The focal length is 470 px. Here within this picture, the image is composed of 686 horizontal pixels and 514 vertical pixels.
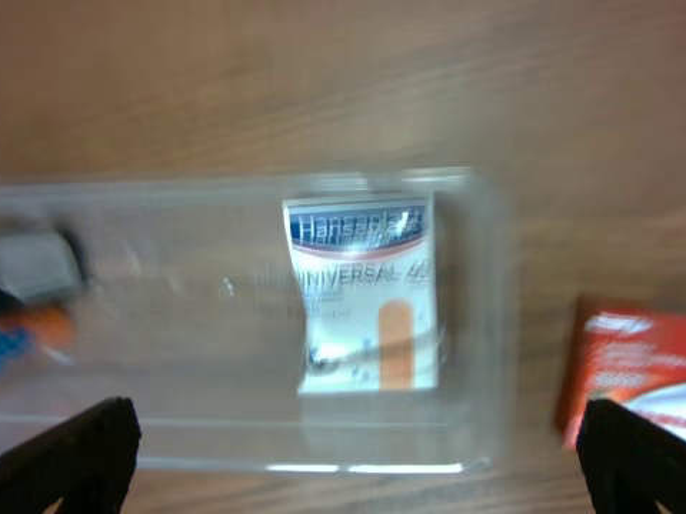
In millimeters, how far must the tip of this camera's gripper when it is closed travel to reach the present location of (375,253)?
155

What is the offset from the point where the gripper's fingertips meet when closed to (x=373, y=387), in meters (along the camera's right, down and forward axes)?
(0.015, 0.037, 0.159)

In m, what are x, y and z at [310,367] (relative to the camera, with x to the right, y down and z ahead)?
(-0.018, 0.061, 0.258)

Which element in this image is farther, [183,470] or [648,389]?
[183,470]

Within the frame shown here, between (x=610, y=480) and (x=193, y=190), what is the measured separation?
282 mm

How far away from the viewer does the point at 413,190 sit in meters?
0.29

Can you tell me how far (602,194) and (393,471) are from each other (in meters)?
0.22

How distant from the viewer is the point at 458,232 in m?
0.29

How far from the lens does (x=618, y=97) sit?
0.27 metres

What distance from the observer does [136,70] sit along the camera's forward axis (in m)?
0.30

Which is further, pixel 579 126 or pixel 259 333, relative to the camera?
pixel 259 333

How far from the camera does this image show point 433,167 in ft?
0.94

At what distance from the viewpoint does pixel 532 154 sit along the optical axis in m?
0.28

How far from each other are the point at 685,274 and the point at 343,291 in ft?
0.69

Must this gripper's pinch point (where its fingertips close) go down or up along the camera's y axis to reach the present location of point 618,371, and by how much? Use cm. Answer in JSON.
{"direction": "down", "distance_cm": 3.0}

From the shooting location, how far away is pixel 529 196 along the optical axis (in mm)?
282

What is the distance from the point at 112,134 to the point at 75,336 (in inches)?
5.66

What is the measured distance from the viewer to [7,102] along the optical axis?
1.040 ft

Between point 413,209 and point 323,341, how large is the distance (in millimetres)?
87

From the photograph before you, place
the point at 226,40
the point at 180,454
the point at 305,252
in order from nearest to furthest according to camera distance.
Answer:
the point at 305,252, the point at 226,40, the point at 180,454

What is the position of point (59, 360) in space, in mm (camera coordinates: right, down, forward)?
(-203, 74, 335)

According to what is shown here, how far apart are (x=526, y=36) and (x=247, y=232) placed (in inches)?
8.23

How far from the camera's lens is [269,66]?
292mm

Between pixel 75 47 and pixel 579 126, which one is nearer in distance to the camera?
pixel 579 126

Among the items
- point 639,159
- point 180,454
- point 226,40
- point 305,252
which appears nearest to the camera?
point 305,252

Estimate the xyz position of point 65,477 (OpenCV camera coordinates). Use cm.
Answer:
(-4.5, 3.6, 7.5)

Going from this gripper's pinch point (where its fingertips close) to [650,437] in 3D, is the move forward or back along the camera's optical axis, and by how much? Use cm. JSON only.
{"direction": "back", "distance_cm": 2.3}
